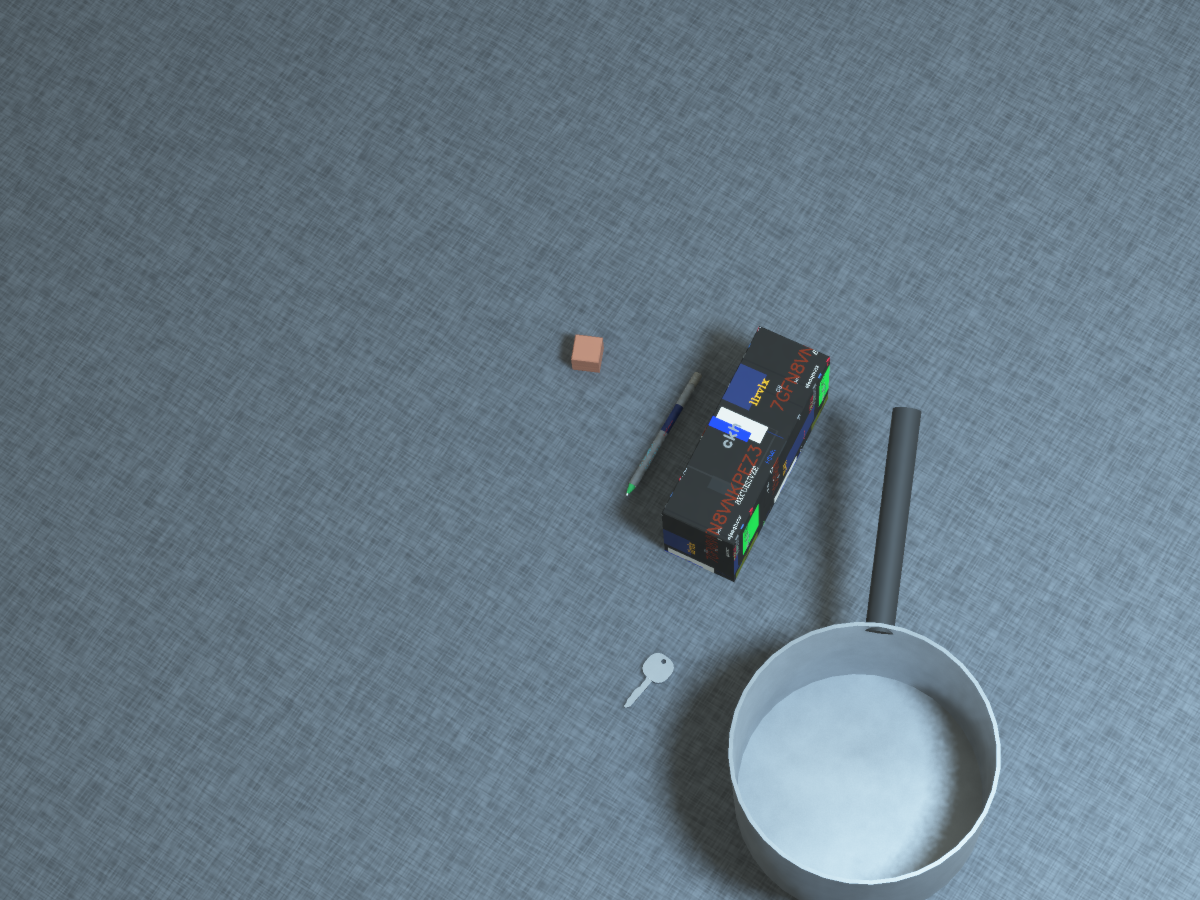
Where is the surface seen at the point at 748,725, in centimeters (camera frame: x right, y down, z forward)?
(11.3, 21.1, 236.7)

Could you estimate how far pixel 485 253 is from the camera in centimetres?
256.8

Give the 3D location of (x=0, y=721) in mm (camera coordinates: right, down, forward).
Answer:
(-472, 214, 2438)

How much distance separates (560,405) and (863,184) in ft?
1.042

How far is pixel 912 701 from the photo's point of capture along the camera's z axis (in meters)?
2.405

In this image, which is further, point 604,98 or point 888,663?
point 604,98

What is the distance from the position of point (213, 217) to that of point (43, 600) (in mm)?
357

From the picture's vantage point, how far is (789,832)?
2.372 m

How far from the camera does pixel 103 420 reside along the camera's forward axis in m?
2.529

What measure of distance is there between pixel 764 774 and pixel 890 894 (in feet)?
0.519

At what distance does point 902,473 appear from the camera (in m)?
2.334

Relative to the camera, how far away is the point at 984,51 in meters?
2.616

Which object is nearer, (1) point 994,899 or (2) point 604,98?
(1) point 994,899

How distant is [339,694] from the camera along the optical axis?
95.80 inches

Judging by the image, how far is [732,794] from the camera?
7.837 feet

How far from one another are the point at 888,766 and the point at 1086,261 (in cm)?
46.2
